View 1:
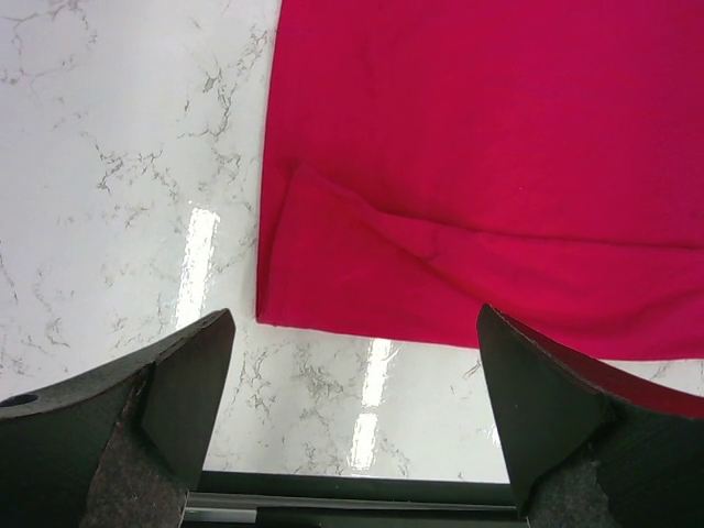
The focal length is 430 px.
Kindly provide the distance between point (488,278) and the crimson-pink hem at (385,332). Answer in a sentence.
The estimated distance from the crimson-pink hem at (385,332) to point (488,278) is 9.4 cm.
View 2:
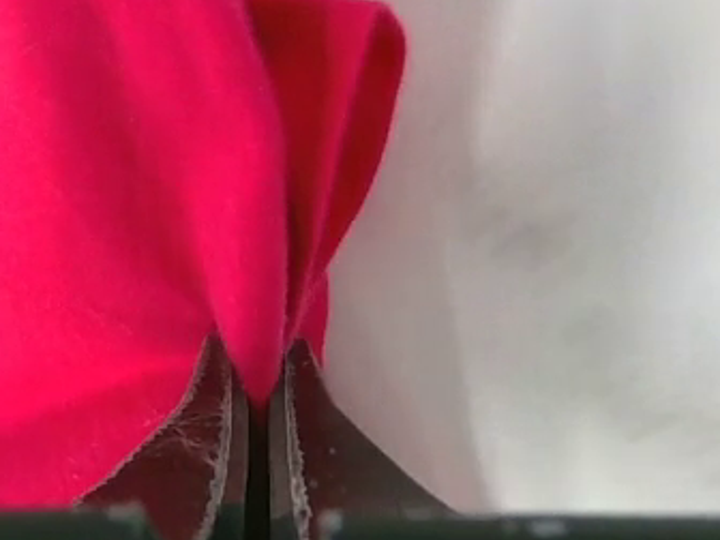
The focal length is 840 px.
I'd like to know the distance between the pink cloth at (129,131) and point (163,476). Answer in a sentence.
The straight-line distance between the pink cloth at (129,131) and point (163,476) is 7.3 cm.
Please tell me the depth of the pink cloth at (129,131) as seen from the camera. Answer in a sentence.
In camera coordinates, the pink cloth at (129,131) has a depth of 14.0 cm.
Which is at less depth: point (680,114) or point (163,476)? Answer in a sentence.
Out of point (680,114) and point (163,476), closest to the camera is point (163,476).
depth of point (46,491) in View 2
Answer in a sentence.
Relative to the camera, point (46,491) in View 2 sits at a depth of 16.8 cm.
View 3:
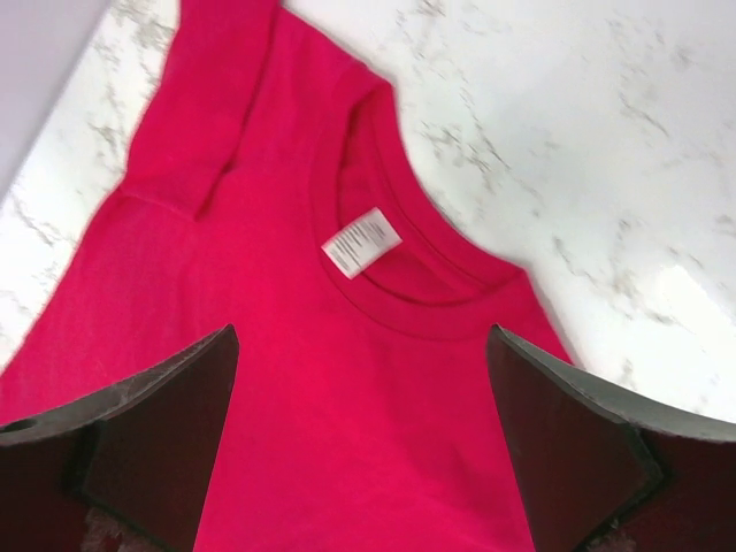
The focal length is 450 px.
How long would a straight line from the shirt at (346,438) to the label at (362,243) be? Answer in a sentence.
A straight line from the shirt at (346,438) to the label at (362,243) would be 13.1 cm long.
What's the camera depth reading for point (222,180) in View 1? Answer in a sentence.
From where the picture was taken, point (222,180) in View 1 is about 30.1 cm away.
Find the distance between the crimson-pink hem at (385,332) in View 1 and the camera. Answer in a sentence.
The distance between the lens and the crimson-pink hem at (385,332) in View 1 is 33.2 cm.
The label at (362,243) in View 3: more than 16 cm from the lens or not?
yes
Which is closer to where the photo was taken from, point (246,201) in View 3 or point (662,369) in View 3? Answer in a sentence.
Looking at point (246,201) in View 3 and point (662,369) in View 3, what sits nearer the lens is point (662,369) in View 3.
